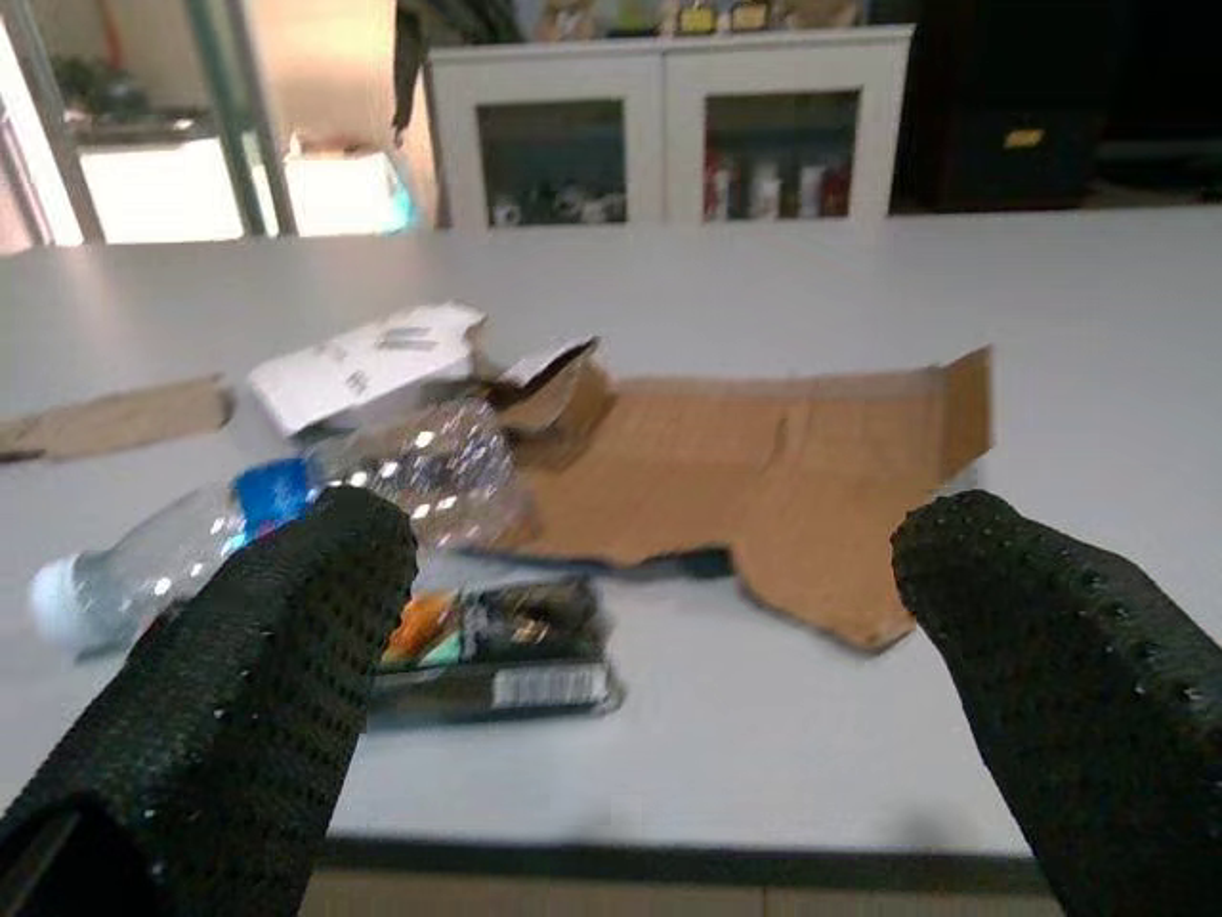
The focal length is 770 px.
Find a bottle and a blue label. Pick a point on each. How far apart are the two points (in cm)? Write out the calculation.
Bottle: at (443, 467), depth ≈ 25.5 cm
Blue label: at (273, 491), depth ≈ 24.2 cm
Difference across the image ≈ 5.1 cm
Depth difference = 25.5 - 24.2 = 1.3 cm
Straight-line distance = √(difference across the image² + depth difference²) = √(5.1² + 1.3²) = 5.3 cm
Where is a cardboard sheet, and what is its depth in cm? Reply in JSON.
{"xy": [795, 476], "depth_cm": 30.6}
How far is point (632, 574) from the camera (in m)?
0.27
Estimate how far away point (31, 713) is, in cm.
22.0
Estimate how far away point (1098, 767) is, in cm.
6.7
